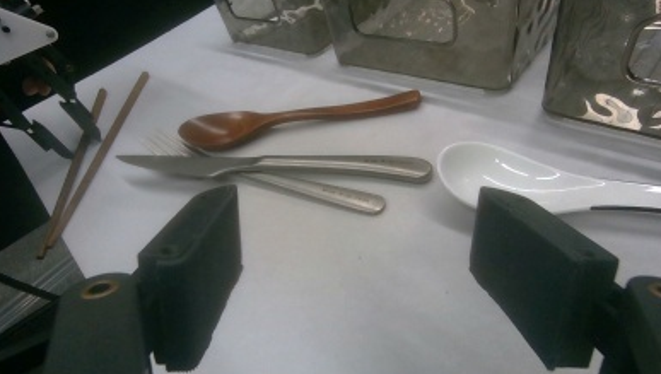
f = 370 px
point (x=405, y=28) distance to camera (cm)	25.6
depth separation the fork at (x=320, y=192) to point (x=171, y=181) (cm)	5.1
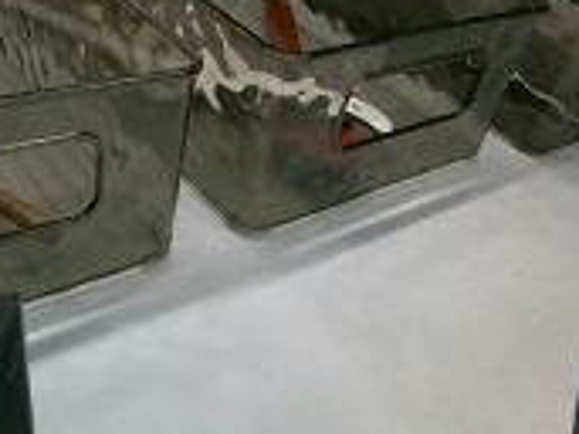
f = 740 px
point (x=157, y=66) distance to camera (cm)	24.4
depth separation point (x=299, y=100) to point (x=550, y=137) (cm)	12.7
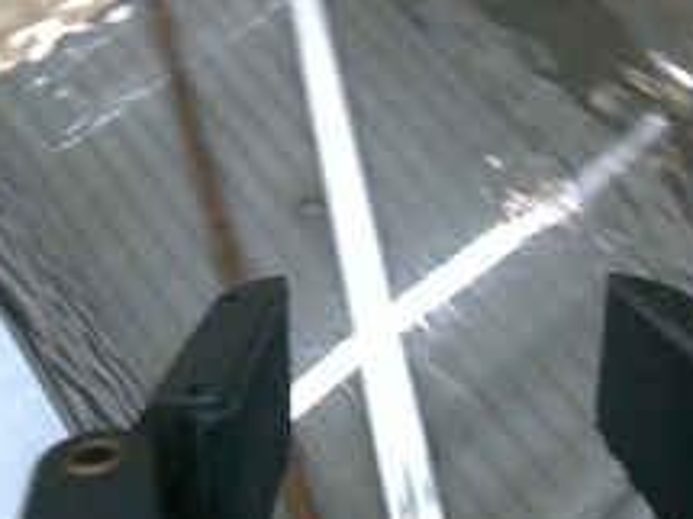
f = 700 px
the white chopstick at (x=359, y=265) distance to camera (cm)	22.5
